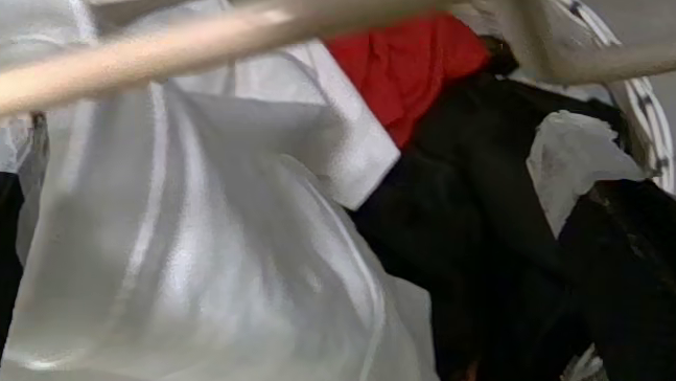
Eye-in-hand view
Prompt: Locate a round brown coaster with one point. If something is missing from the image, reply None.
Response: None

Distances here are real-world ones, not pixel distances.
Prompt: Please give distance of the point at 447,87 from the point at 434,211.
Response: 95 millimeters.

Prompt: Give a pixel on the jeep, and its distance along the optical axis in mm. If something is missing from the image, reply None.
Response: None

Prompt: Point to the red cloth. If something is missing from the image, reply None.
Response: 403,39

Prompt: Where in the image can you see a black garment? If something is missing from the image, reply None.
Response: 475,215

